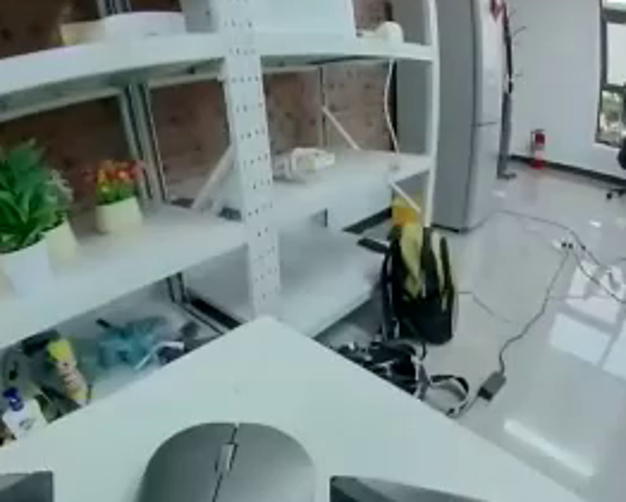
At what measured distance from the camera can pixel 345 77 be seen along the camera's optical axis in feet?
7.275

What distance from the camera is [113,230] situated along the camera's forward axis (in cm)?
87.7

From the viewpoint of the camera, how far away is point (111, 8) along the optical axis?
101.5 cm

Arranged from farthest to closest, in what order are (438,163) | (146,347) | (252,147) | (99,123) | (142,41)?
1. (438,163)
2. (99,123)
3. (146,347)
4. (252,147)
5. (142,41)

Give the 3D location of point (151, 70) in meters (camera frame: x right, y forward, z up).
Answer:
(-0.342, 0.761, 0.433)

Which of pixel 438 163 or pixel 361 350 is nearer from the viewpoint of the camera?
pixel 361 350

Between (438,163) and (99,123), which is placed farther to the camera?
(438,163)

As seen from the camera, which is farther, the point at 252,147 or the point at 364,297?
the point at 364,297

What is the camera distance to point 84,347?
93.2 cm

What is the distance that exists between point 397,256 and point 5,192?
50.84 inches

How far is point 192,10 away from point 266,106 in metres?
0.793

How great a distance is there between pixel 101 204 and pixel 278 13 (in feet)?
2.306

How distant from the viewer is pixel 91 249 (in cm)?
77.8

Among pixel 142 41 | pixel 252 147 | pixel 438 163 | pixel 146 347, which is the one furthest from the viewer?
pixel 438 163

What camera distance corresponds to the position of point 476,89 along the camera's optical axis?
7.399ft

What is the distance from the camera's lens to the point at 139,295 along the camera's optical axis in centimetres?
141.6

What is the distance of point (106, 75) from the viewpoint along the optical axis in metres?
0.607

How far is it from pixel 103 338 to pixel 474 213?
95.72 inches

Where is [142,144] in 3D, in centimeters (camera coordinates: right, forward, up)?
(-59.3, 121.9, 40.8)

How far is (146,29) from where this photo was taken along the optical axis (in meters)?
0.711

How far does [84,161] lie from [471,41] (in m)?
2.225

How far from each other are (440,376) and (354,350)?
1.074 ft

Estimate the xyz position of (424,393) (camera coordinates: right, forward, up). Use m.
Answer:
(0.383, 1.194, -0.449)
